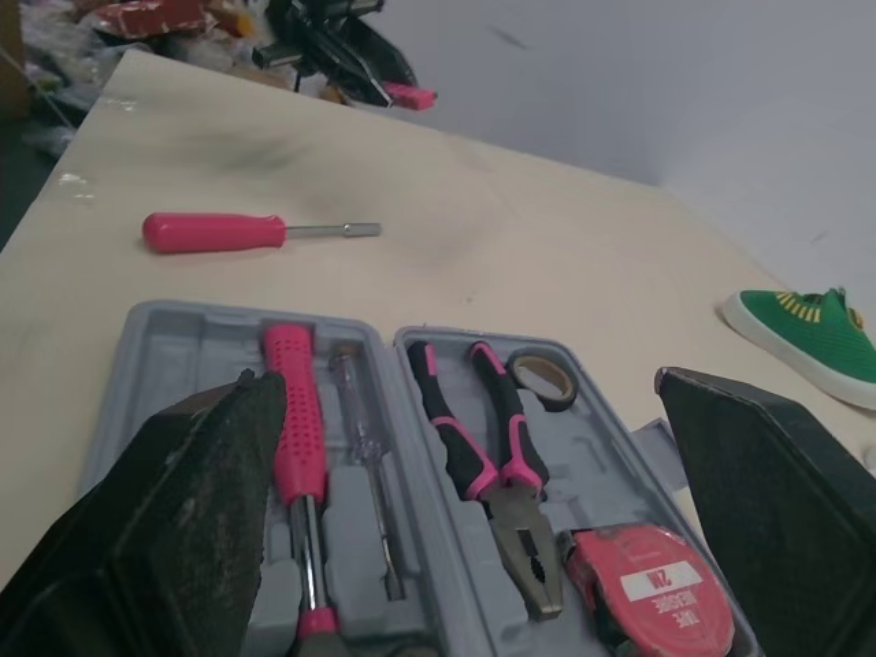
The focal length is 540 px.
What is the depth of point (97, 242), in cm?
30.5
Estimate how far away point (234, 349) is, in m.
0.26
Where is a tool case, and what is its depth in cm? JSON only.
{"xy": [181, 349], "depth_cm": 25.1}
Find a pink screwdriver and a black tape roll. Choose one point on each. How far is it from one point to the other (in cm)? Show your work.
Pink screwdriver: pixel (169, 232), depth ≈ 31.0 cm
Black tape roll: pixel (527, 366), depth ≈ 32.5 cm
Difference across the image ≈ 22.3 cm
Depth difference = 32.5 - 31.0 = 1.5 cm
Straight-line distance = √(difference across the image² + depth difference²) = √(22.3² + 1.5²) = 22.4 cm
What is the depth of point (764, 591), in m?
0.07
